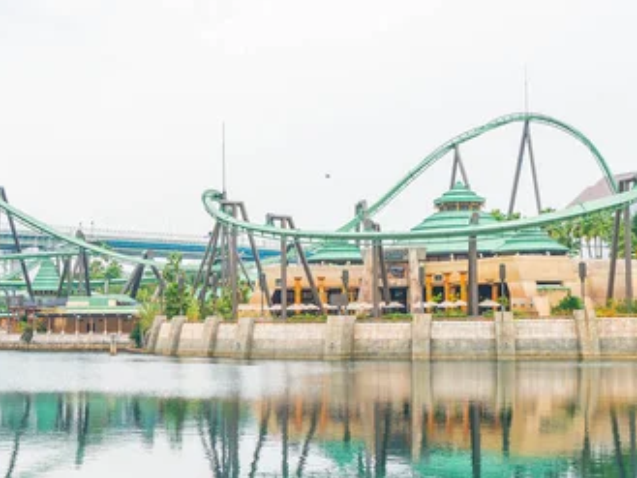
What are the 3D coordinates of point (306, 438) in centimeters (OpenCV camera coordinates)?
(-37, 627, 3550)

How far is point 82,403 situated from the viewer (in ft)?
159

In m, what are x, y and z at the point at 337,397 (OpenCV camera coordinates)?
(0.82, 6.87, 48.94)

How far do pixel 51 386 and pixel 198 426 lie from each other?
73.8 ft

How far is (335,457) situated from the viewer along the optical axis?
3141 cm

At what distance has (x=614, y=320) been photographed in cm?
7666

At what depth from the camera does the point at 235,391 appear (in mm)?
52870

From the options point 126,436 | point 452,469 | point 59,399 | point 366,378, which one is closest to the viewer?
point 452,469

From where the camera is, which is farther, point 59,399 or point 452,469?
point 59,399

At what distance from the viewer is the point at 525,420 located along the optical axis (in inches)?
1568

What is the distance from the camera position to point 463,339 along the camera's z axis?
3027 inches

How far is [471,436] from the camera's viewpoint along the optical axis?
35.6 metres

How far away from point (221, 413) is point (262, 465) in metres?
13.2

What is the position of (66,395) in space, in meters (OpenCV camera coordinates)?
(-11.91, 7.44, 52.55)

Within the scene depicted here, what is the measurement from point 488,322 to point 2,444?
158 ft

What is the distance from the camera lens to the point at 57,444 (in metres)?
34.6

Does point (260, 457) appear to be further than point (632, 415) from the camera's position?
No

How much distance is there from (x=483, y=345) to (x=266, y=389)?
26402 millimetres

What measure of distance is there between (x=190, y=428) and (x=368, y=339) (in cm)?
4245

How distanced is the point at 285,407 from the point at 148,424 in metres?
6.91

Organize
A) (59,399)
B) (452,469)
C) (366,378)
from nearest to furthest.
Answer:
(452,469) → (59,399) → (366,378)

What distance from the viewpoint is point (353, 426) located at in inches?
1502

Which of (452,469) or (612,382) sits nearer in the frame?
(452,469)
